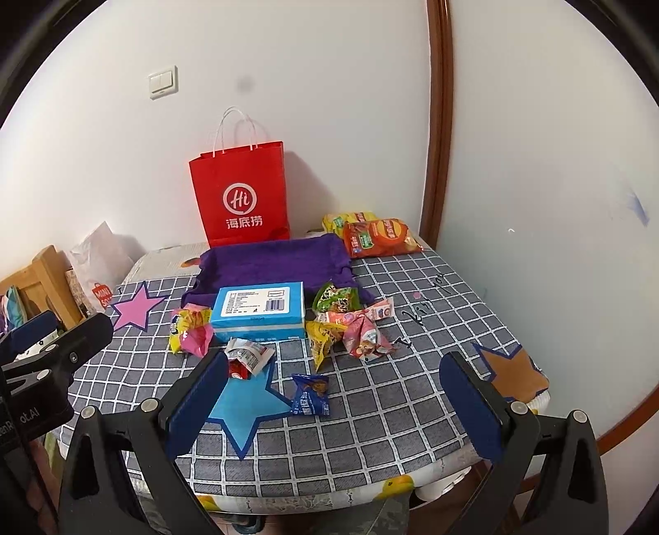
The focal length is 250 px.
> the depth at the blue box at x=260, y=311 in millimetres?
Depth: 388 millimetres.
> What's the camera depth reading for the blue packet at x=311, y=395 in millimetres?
Maybe 309 millimetres.
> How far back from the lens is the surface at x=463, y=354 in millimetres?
Somewhere near 369 millimetres.
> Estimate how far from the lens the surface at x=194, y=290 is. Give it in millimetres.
Close to 454 millimetres.
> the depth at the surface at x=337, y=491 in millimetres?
214 millimetres.
